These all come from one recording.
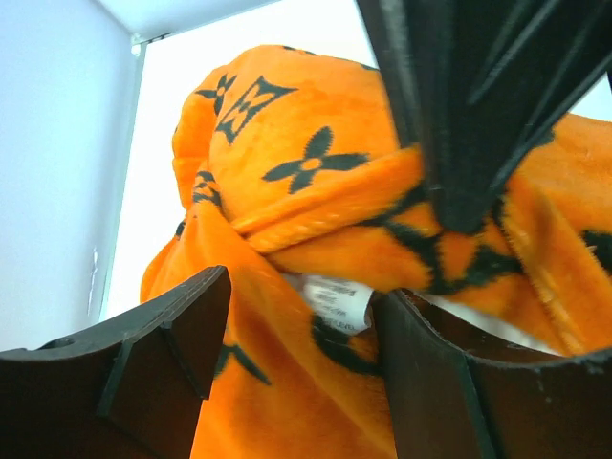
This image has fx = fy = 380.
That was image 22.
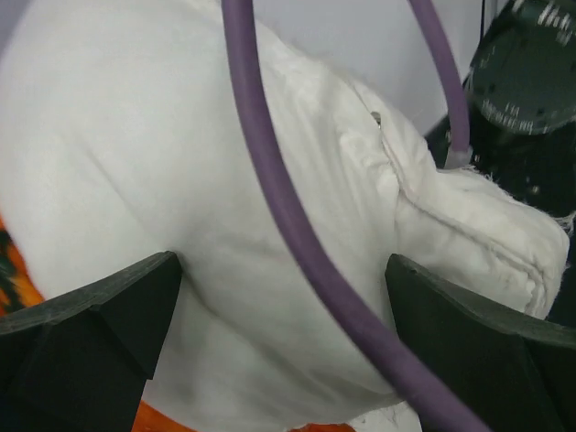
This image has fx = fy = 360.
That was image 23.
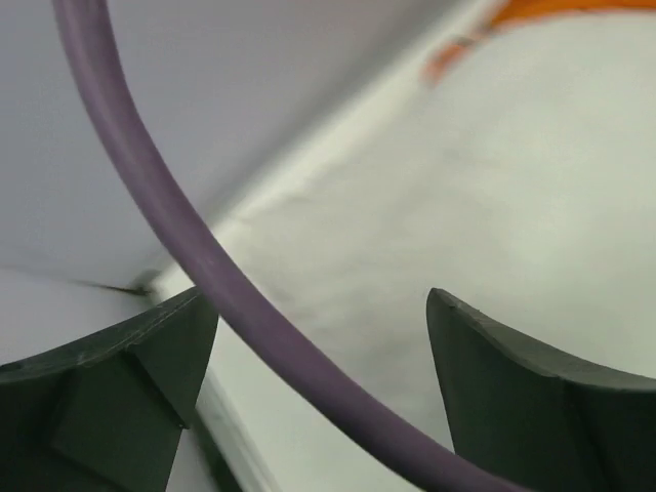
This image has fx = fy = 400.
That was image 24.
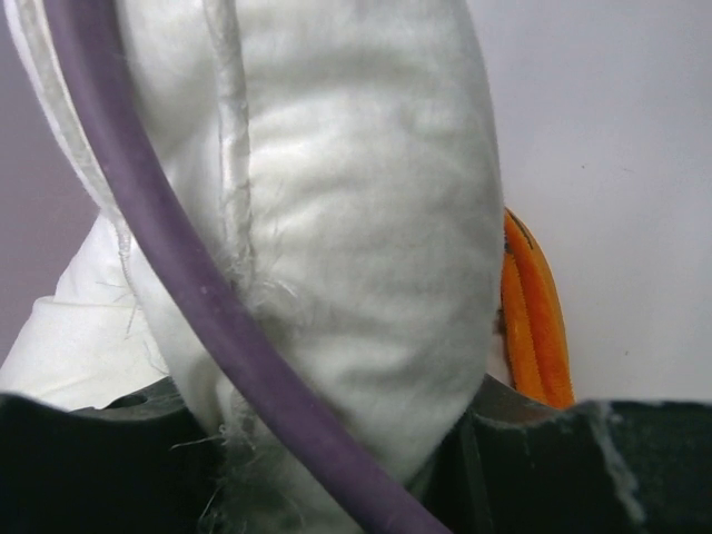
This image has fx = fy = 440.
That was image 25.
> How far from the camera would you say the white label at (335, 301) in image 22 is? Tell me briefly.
Looks like 12.2cm.
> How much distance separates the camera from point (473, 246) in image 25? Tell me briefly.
8.6cm from the camera.
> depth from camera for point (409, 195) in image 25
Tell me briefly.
It's roughly 7.9cm from the lens.
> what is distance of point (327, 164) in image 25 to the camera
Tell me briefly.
Depth: 7.7cm.
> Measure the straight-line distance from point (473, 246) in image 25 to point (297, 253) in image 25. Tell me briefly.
Just about 3.5cm.
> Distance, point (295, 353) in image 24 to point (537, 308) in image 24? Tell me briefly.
I get 42.1cm.
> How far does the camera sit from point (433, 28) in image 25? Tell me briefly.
7.9cm from the camera.
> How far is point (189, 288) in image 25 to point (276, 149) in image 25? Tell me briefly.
The distance is about 2.9cm.
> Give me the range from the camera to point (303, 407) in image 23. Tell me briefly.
Its depth is about 15.7cm.
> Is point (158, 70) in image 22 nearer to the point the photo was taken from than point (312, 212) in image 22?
no
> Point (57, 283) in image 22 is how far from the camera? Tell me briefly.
The depth is 53.5cm.
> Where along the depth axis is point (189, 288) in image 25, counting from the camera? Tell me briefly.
Depth: 6.9cm.
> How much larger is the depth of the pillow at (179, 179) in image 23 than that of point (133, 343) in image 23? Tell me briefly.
3.7cm farther.
